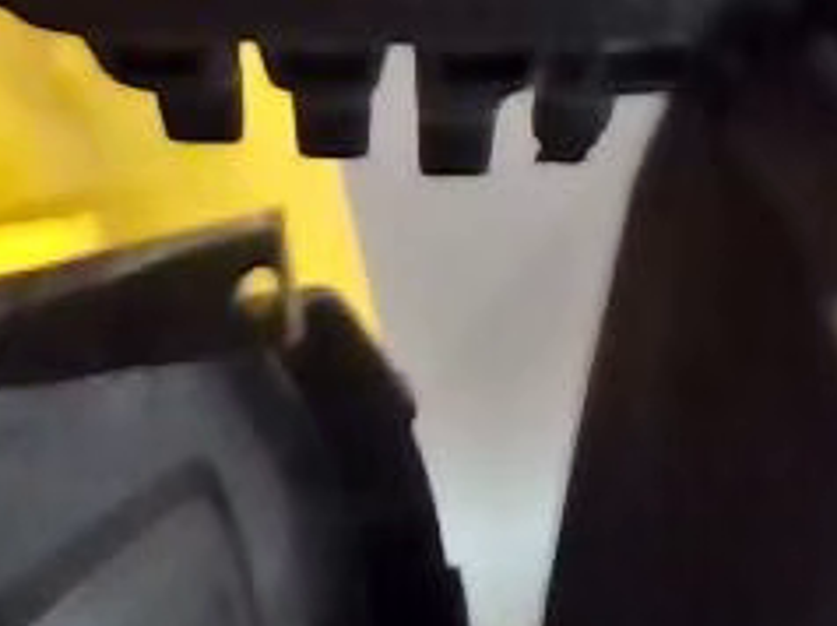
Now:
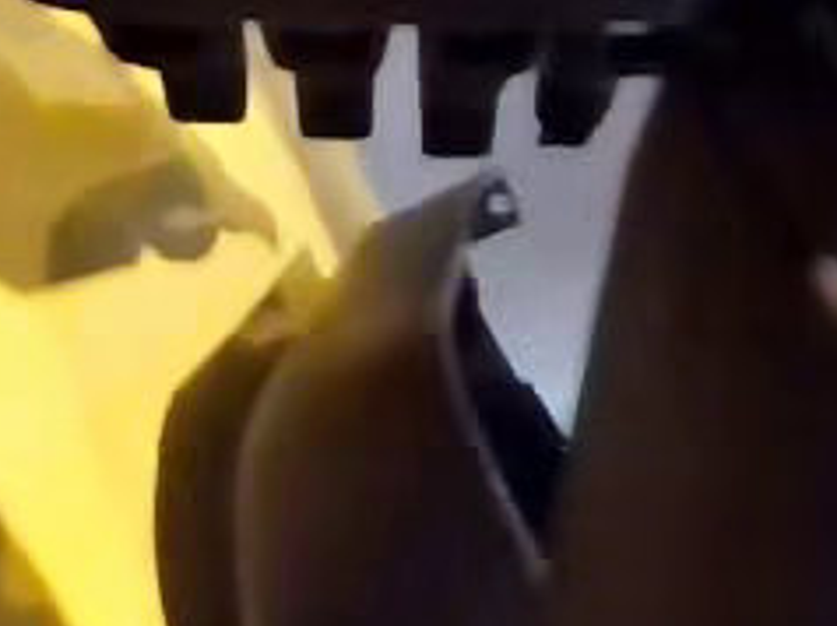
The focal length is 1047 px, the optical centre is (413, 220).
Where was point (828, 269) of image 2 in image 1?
on the gripper
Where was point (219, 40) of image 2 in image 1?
on the gripper
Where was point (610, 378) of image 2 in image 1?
on the gripper
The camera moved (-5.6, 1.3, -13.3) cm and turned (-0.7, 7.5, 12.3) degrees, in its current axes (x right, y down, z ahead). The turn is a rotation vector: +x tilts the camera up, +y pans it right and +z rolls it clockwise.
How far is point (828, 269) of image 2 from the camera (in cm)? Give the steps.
Same point in image 1: it moves with the camera, so can't triangulate
Depth by eye ≈ 5.1 cm
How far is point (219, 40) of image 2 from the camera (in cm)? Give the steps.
Same point in image 1: it moves with the camera, so can't triangulate
Depth by eye ≈ 9.5 cm
